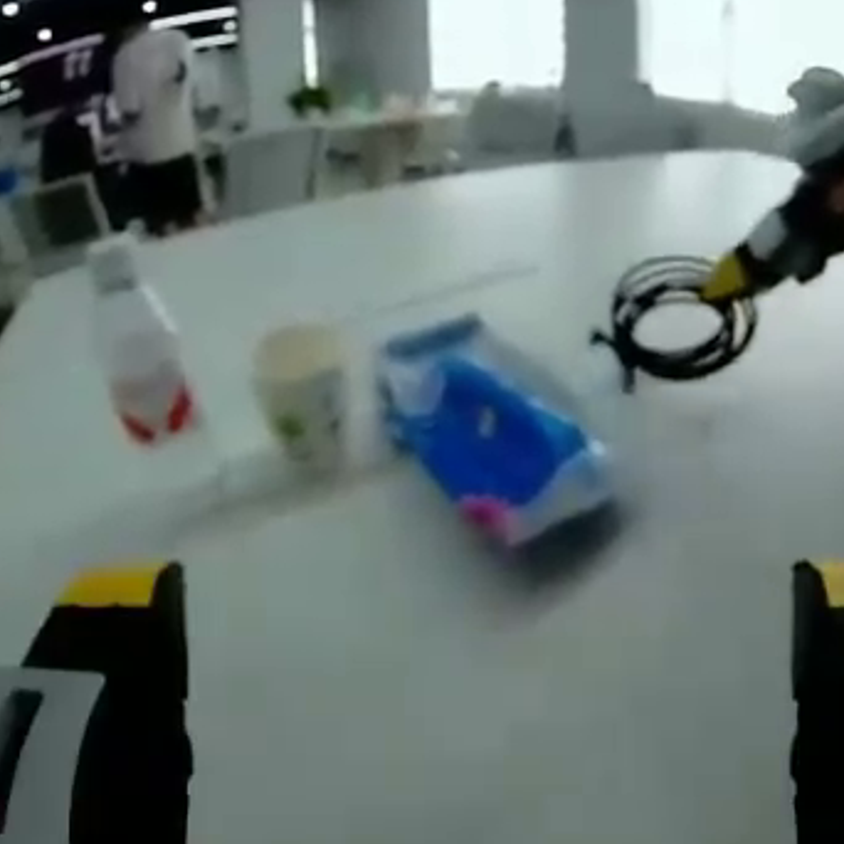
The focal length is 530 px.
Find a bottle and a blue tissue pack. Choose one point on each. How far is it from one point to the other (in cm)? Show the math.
Bottle: pixel (136, 341), depth ≈ 23.0 cm
Blue tissue pack: pixel (521, 470), depth ≈ 26.5 cm
Offset across the image ≈ 21.1 cm
Depth offset = 26.5 - 23.0 = 3.5 cm
Distance = √(offset across the image² + depth offset²) = √(21.1² + 3.5²) = 21.4 cm
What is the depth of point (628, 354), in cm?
37.2
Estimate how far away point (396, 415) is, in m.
0.36
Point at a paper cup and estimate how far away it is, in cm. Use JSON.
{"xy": [319, 415], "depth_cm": 30.0}
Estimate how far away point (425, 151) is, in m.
3.03
